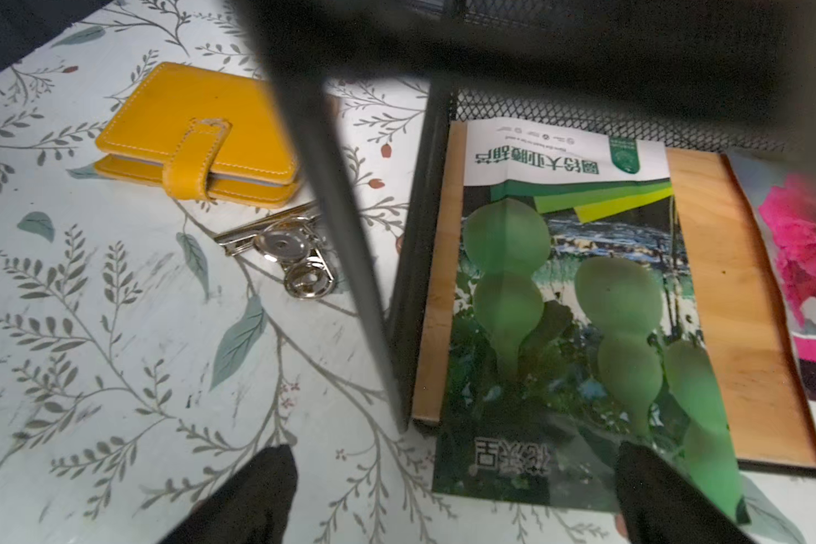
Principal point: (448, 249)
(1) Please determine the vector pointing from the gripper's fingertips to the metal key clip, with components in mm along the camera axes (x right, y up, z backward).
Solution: (-84, 58, -93)
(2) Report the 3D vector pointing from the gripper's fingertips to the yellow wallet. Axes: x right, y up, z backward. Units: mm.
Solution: (-132, 107, -97)
